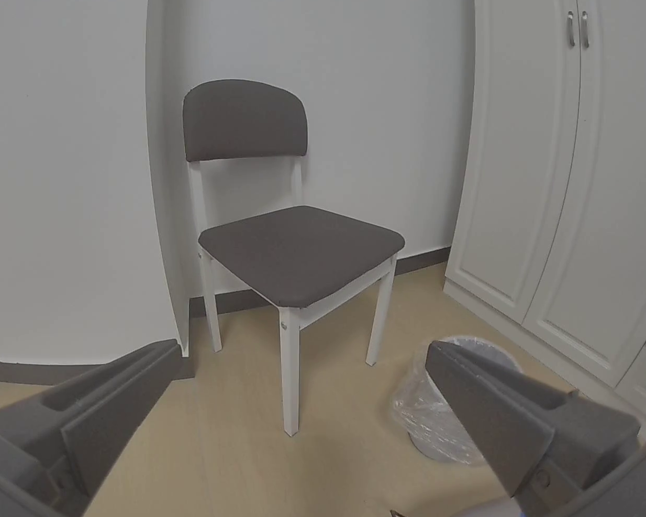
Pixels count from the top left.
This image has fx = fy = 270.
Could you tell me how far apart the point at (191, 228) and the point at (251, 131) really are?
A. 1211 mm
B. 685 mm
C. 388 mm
C
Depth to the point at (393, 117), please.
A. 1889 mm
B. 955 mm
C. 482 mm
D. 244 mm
B
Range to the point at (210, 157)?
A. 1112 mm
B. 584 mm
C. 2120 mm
B
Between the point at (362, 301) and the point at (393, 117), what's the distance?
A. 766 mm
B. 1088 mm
A
